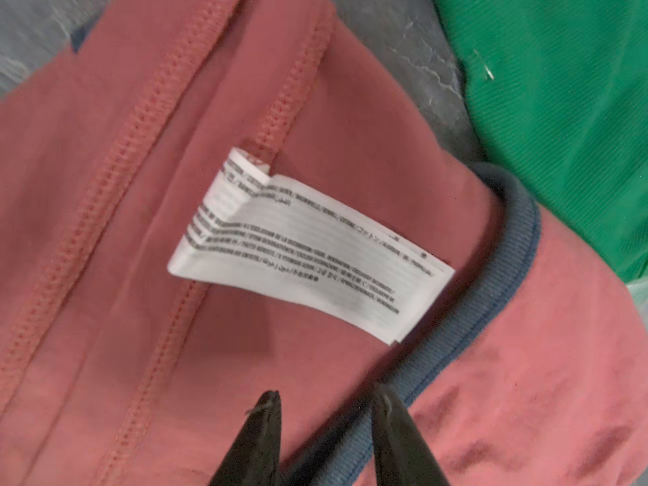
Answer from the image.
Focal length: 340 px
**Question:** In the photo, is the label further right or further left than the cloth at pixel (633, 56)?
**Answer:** Left.

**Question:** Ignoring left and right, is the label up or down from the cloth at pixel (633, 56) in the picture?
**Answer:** Down.

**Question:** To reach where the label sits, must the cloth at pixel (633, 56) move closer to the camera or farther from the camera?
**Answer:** Closer.

